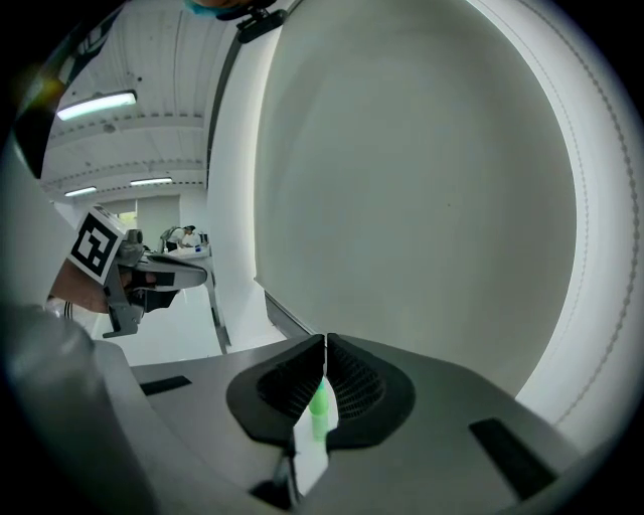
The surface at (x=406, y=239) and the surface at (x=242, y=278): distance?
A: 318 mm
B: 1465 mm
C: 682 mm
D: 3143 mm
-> C
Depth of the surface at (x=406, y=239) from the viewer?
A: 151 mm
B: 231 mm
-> A
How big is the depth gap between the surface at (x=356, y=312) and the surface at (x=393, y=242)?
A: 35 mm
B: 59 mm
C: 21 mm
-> B
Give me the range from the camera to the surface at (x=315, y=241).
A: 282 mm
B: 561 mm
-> A
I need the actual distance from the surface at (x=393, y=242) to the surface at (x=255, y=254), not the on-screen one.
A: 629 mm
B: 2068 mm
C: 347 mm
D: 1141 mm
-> A
